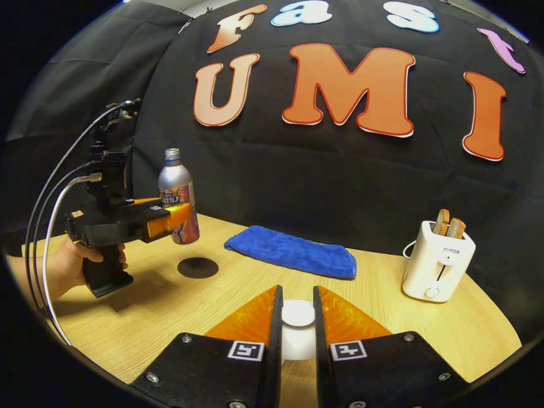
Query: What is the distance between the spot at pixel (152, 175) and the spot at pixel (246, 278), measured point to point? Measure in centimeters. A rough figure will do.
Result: Estimated: 82 centimeters.
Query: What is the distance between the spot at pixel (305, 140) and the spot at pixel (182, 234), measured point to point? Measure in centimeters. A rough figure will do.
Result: Estimated: 45 centimeters.
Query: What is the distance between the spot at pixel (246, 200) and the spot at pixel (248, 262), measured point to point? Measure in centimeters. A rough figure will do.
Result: Estimated: 29 centimeters.
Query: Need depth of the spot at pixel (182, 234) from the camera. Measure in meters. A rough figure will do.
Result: Approximately 0.34 meters.
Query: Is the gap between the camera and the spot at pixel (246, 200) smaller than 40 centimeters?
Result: no
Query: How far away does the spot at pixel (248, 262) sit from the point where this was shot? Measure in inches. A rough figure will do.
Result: Maybe 20 inches.
